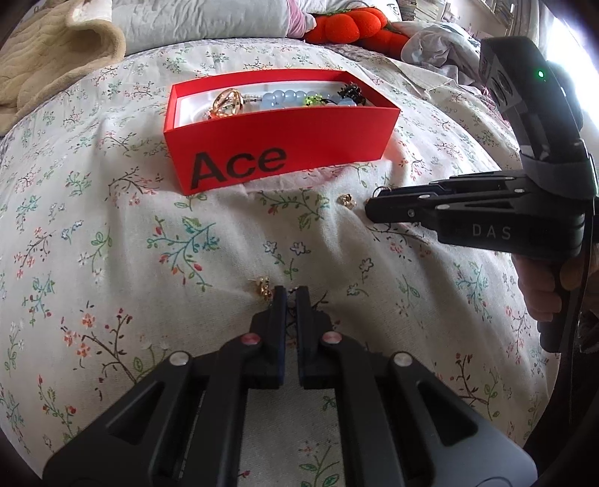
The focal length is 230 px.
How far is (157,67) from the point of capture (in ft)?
0.942

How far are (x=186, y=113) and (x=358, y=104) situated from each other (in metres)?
0.148

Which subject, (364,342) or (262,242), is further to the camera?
(262,242)

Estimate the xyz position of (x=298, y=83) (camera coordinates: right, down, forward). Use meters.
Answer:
(0.009, -0.149, 0.191)

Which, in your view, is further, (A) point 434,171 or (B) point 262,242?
(A) point 434,171

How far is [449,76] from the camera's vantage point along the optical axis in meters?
0.452

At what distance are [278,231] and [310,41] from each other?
0.854 metres

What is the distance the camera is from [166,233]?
5.18 inches

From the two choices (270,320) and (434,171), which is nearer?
(270,320)

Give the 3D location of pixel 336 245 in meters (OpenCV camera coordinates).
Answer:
(0.028, 0.006, 0.134)

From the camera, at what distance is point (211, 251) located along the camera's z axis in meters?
0.133

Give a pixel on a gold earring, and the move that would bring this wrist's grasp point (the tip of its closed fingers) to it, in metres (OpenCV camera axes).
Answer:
[264,286], offset (-0.014, -0.006, -0.004)

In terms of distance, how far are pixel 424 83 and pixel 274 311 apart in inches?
24.56

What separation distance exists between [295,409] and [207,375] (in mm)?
52

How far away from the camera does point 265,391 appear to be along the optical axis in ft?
0.290

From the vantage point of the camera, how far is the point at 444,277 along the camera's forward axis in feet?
0.406

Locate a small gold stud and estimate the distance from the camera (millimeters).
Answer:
(347,200), 155 millimeters

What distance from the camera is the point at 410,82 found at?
0.419 m

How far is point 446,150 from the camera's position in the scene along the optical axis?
0.249m
